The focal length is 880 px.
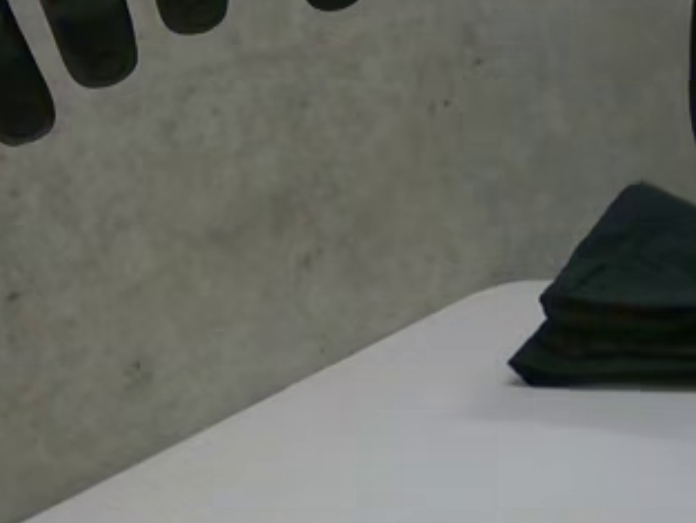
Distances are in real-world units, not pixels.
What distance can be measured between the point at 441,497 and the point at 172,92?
1.452 ft

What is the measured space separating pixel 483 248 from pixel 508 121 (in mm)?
156

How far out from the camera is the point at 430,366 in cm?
76.5

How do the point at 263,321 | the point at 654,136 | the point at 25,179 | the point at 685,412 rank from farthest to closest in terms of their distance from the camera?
the point at 654,136
the point at 263,321
the point at 25,179
the point at 685,412

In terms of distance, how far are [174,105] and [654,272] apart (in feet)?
1.391

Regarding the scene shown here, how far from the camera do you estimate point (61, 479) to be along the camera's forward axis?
695mm

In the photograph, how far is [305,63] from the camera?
862 millimetres

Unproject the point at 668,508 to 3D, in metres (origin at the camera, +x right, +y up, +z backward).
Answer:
(0.161, -0.124, -0.426)

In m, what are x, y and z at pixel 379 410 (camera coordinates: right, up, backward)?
(0.025, -0.119, -0.687)

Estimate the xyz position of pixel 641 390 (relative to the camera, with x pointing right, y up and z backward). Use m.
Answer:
(0.196, -0.086, -0.575)

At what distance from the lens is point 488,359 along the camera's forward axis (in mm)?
737

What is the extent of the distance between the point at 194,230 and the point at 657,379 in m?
0.414

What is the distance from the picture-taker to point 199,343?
0.778m

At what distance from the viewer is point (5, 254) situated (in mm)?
679

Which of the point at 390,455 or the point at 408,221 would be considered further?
the point at 408,221

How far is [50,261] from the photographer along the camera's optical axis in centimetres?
69.9

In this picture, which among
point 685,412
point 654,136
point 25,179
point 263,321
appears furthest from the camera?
point 654,136

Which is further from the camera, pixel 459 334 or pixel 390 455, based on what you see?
pixel 459 334

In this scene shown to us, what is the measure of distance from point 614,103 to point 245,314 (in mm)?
632

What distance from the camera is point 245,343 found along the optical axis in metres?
0.807

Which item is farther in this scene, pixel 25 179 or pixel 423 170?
pixel 423 170

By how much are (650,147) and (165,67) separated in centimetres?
72.9

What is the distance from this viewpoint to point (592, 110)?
1.141m
